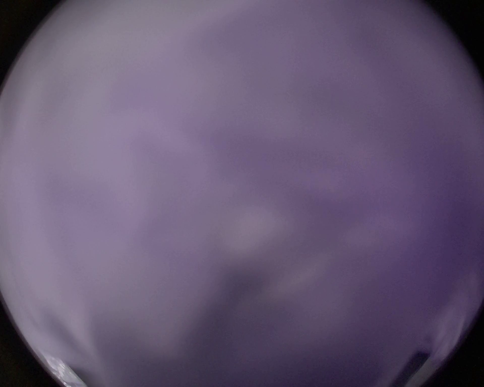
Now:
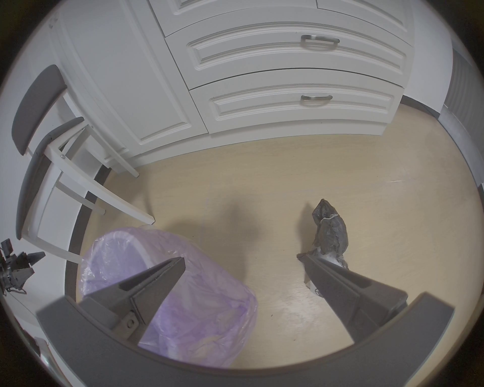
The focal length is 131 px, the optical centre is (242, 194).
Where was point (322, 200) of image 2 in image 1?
out of view
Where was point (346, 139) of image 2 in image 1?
out of view
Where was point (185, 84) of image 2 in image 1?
out of view
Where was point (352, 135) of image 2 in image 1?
out of view
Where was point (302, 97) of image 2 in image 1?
out of view
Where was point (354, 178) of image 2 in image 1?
out of view
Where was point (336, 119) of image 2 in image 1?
out of view
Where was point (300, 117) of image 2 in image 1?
out of view
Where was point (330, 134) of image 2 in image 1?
out of view
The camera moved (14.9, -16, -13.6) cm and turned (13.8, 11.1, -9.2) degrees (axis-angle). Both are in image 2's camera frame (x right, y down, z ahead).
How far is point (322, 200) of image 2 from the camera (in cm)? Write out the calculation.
In image 1: out of view, so can't triangulate
Depth by eye ≈ 26.6 cm
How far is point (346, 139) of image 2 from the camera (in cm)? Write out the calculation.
In image 1: out of view, so can't triangulate
Depth by eye ≈ 43.5 cm
